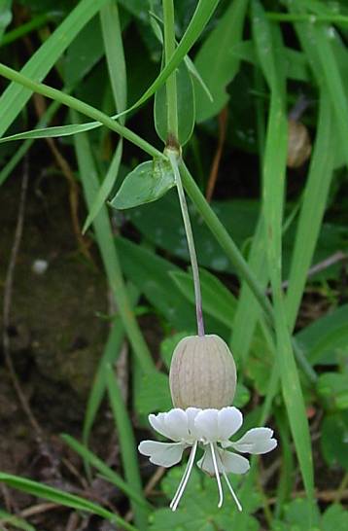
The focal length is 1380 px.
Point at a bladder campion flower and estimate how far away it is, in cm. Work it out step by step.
Location: (203, 397)
Edges: (174, 149), (221, 505)
Apparent size = sqrt((221 - 174)^2 + (505 - 149)^2) = 359 px
Physical size ≈ 6.5 cm
Distance = focal length * physical size / apparent size = 1380 * 6.5 / 359 = 25.0 cm
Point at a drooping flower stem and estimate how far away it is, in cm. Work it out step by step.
Location: (189, 237)
Edges: (173, 150), (202, 335)
Apparent size = sqrt((202 - 173)^2 + (335 - 150)^2) = 187 px
Physical size ≈ 3.6 cm
Distance = focal length * physical size / apparent size = 1380 * 3.6 / 187 = 26.6 cm
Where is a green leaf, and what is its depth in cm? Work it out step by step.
Location: (311, 206)
Edges: (290, 327), (327, 93)
Apparent size = sqrt((327 - 290)^2 + (327 - 93)^2) = 237 px
Physical size ≈ 5.7 cm
Distance = focal length * physical size / apparent size = 1380 * 5.7 / 237 = 33.2 cm
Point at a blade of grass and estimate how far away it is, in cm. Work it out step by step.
Location: (110, 253)
Edges: (73, 115), (145, 370)
Apparent size = sqrt((145 - 73)^2 + (370 - 115)^2) = 265 px
Physical size ≈ 6.9 cm
Distance = focal length * physical size / apparent size = 1380 * 6.9 / 265 = 35.9 cm
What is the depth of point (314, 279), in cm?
37.7
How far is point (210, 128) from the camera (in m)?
0.38
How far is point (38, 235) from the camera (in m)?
0.40
